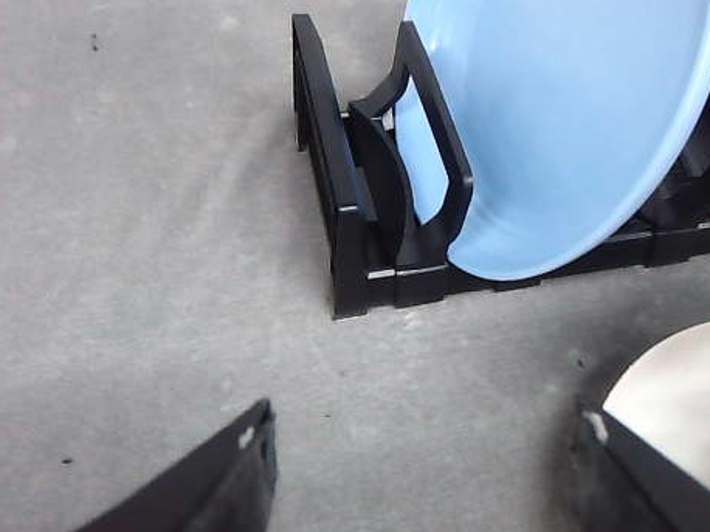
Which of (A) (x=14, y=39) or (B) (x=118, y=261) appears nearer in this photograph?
(B) (x=118, y=261)

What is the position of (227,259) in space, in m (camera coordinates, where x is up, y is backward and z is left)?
(0.003, -0.348, 0.061)

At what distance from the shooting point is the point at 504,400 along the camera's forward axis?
31.1 centimetres

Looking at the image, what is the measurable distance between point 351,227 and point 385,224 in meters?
0.07

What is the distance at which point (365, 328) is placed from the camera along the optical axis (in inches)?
12.99

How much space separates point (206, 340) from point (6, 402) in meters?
0.08

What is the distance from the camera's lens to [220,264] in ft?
1.14

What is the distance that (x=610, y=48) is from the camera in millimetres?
268

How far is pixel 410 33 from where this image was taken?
334 millimetres

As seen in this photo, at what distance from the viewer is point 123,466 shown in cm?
29.0

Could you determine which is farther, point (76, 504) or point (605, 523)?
point (76, 504)

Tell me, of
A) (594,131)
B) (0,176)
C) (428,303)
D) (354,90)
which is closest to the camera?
(594,131)

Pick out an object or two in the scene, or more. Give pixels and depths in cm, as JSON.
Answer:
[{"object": "table", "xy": [98, 190], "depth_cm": 36.9}]

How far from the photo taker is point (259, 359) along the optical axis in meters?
0.32

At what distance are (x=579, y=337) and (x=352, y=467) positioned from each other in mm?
125

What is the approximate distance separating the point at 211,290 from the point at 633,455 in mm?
261

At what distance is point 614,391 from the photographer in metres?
0.29

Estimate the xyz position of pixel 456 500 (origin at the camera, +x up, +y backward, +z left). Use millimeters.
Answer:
(-95, -286, -41)
